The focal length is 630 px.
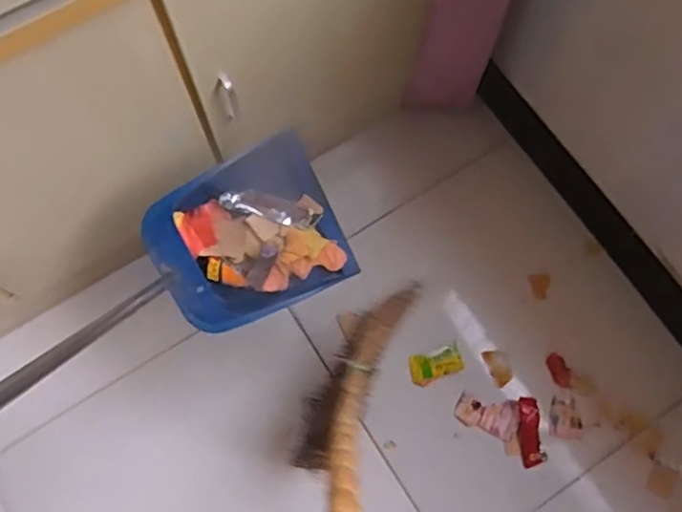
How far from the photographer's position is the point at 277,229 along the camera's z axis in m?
0.973

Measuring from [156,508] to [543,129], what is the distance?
106.3 cm

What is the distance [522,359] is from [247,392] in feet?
1.747

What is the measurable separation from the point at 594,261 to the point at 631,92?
33.7 centimetres

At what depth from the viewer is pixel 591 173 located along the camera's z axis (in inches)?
49.61

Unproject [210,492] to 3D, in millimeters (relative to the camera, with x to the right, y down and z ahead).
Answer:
(-246, 445, 1192)

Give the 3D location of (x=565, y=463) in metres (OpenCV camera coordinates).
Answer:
(0.411, 0.380, 1.157)

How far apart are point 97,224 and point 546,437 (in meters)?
0.880

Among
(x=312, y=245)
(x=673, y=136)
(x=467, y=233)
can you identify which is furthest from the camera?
(x=467, y=233)

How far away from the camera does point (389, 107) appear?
1.324 m

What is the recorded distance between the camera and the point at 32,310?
46.58 inches

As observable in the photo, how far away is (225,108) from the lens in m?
0.958

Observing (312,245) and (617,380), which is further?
(617,380)

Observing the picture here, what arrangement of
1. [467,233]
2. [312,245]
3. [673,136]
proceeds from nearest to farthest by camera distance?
[312,245], [673,136], [467,233]

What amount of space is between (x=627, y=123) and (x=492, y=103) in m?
0.282

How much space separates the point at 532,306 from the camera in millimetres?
1240

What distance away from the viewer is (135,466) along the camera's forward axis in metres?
1.190

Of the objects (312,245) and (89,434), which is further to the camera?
(89,434)

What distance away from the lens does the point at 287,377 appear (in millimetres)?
1217

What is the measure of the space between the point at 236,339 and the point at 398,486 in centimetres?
41.2

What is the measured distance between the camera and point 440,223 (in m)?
1.283

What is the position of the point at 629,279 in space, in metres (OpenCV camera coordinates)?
(0.590, 0.048, 1.292)
